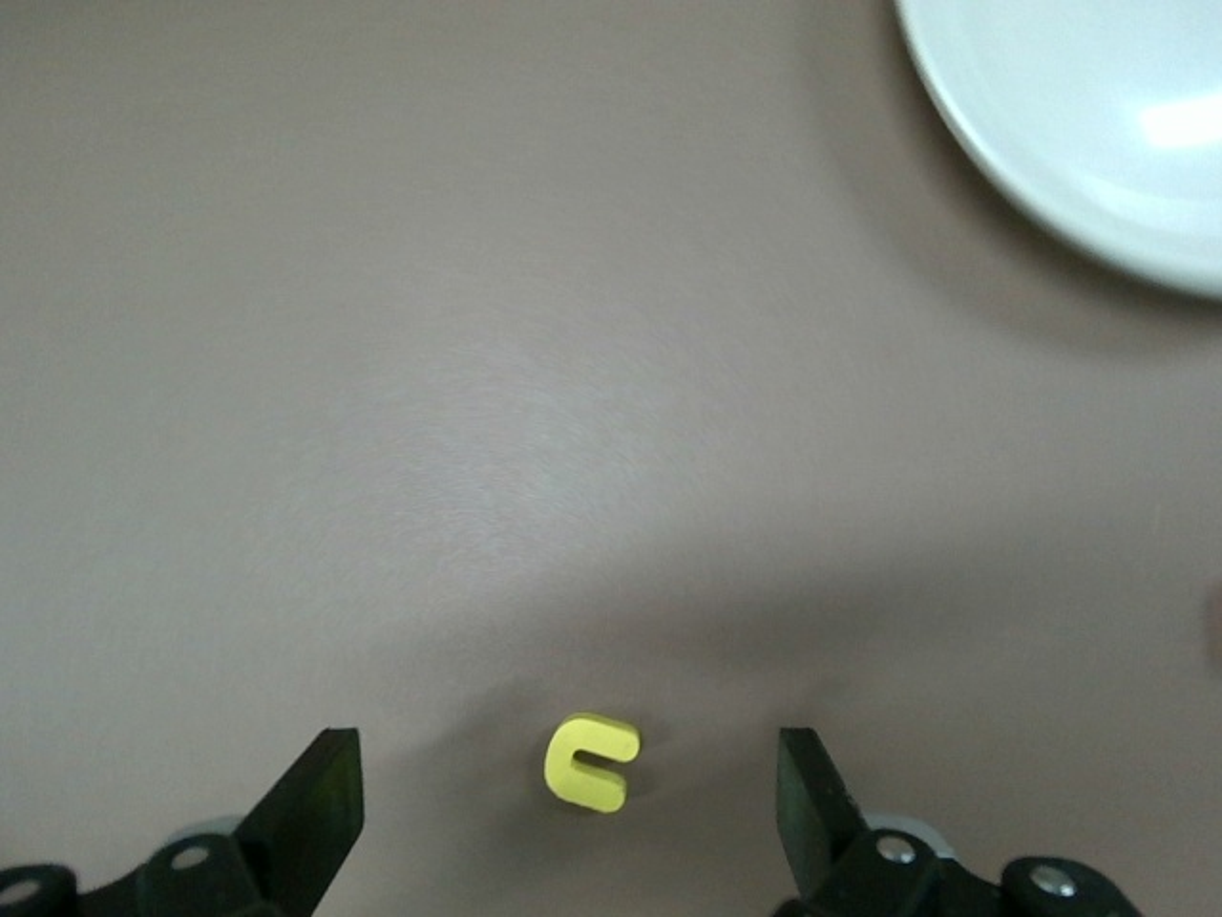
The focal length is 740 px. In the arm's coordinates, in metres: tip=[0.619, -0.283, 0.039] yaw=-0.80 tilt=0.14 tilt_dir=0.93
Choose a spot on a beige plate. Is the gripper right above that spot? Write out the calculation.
Beige plate: pixel (1089, 132)
Where the gripper would land: (586, 690)
Error right in the image ≈ 0.154 m
Error up in the image ≈ 0.163 m
Image right, in the arm's axes = (cos(yaw), sin(yaw)) = (cos(-0.80), sin(-0.80)) = (0.697, -0.717)
Image up, in the arm's axes = (-sin(yaw), cos(yaw)) = (0.717, 0.697)
Move = error right × image right + error up × image up = 0.154 × (0.697, -0.717) + 0.163 × (0.717, 0.697) = (0.224, 0.003) m
Target = tip + move = (0.619, -0.283) + (0.224, 0.003) = (0.843, -0.280) m
Distance to move = √(0.224² + 0.003²) = 0.224 m
Lined up (within 0.02 m)? 0.224 ≥ 0.02, so no
